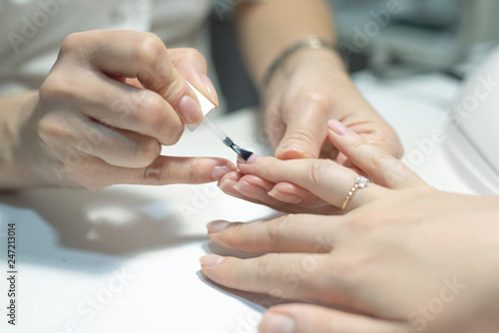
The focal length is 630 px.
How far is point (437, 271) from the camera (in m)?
0.252
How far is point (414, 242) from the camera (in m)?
0.258
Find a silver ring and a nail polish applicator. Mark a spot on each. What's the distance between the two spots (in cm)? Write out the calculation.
Silver ring: pixel (353, 189), depth ≈ 28.8 cm
Nail polish applicator: pixel (214, 126), depth ≈ 31.6 cm
Difference across the image ≈ 7.2 cm
Depth difference = 31.6 - 28.8 = 2.8 cm
Total distance = √(difference across the image² + depth difference²) = √(7.2² + 2.8²) = 7.7 cm
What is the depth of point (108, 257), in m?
0.305
